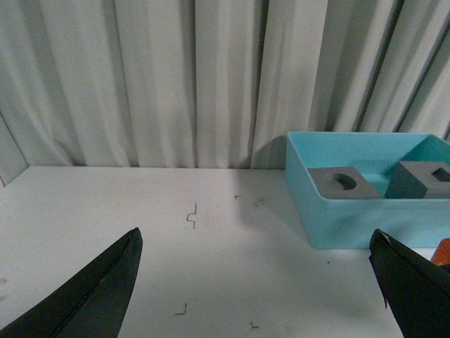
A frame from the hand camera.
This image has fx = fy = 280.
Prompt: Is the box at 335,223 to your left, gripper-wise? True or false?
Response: False

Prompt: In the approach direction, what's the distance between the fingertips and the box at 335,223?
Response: Approx. 23.7 cm

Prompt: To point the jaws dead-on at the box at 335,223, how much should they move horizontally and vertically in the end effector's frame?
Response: Right 15.1 cm, then down 19.6 cm

